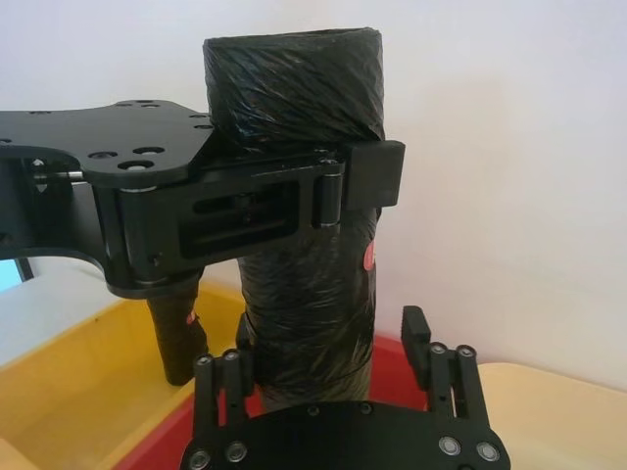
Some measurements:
In camera coordinates, the point at 253,96 has a depth of 10.3 cm.
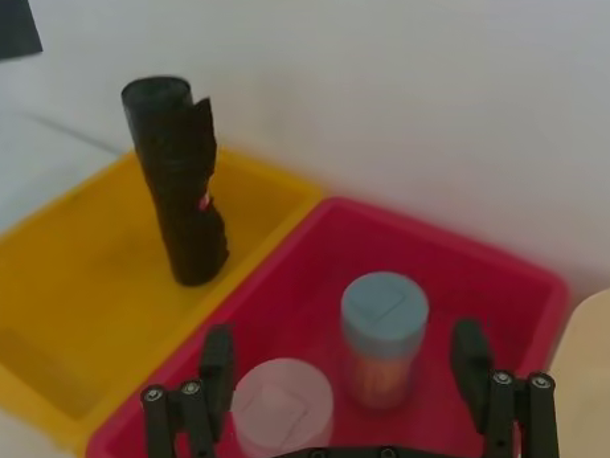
In camera coordinates, the point at 586,76 has a depth of 28.3 cm.
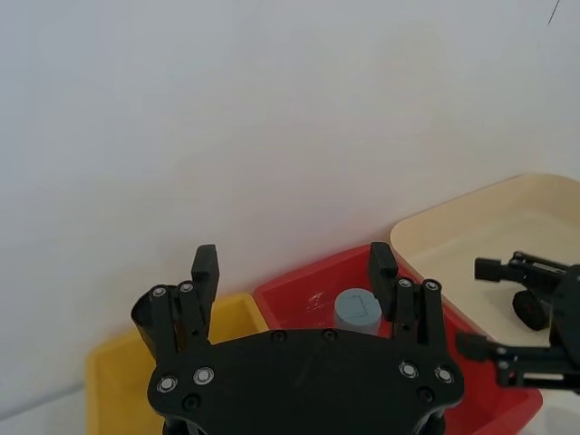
In camera coordinates, the point at 547,401 has a depth of 38.0 cm.
